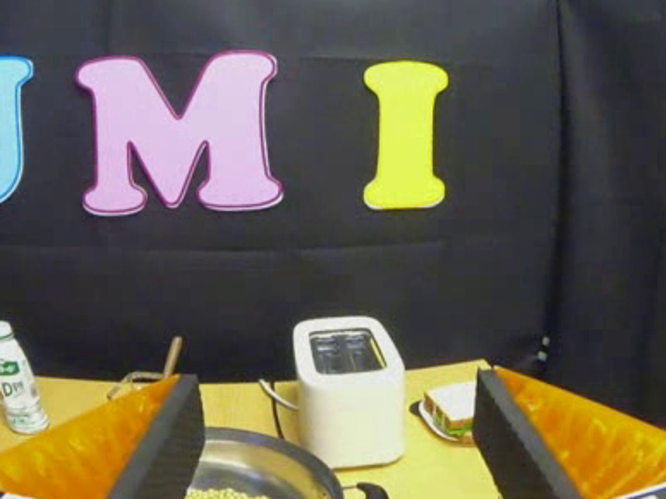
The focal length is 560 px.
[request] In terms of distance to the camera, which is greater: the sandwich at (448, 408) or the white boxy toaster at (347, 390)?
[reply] The sandwich.
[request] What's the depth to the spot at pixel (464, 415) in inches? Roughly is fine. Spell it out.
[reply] Twenty-seven inches.
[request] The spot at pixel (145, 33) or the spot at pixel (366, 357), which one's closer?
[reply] The spot at pixel (366, 357).
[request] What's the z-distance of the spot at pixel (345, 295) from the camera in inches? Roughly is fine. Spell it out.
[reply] Forty-four inches.
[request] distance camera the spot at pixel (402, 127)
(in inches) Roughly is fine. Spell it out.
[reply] Forty-two inches.
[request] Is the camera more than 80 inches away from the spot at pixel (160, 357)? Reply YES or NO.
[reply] NO.
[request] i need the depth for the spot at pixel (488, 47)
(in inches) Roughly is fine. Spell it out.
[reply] Forty-three inches.
